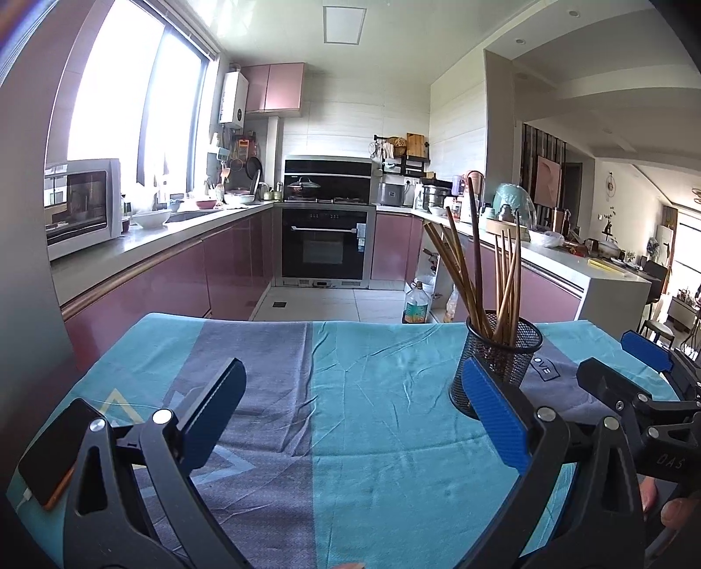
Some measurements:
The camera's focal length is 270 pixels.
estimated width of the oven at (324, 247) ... 0.86 m
